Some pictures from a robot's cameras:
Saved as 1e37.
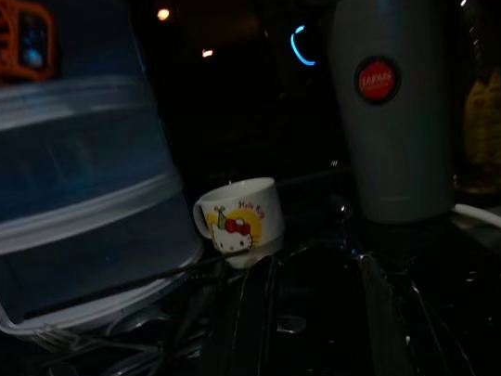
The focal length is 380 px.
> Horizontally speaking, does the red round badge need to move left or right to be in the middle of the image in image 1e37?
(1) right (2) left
2
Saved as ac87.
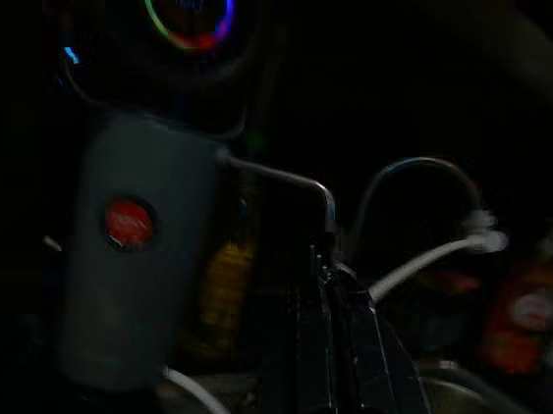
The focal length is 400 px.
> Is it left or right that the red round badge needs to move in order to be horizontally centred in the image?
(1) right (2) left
1
